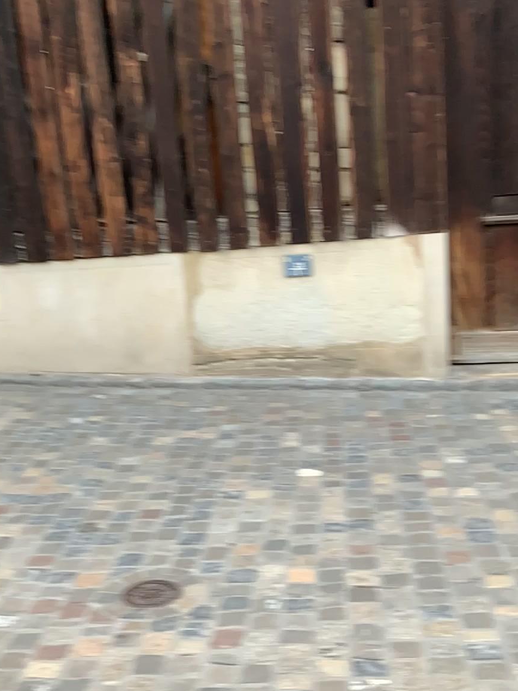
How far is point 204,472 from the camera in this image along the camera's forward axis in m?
4.03

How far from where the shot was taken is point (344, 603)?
282cm

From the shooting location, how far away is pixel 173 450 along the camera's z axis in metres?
4.33

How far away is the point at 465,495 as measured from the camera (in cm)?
359

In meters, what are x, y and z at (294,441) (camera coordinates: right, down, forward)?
(0.16, 0.44, 4.37)

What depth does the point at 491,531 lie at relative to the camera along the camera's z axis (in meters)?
3.25

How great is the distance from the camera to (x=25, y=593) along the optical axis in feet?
9.93

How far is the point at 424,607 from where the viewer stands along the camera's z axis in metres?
2.76

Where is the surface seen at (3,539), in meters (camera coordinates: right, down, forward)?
(-0.94, 0.71, 3.45)

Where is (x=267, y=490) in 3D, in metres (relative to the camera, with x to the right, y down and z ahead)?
(0.03, 0.58, 3.78)

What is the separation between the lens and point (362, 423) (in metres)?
4.57

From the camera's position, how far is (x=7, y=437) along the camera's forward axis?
15.1 feet
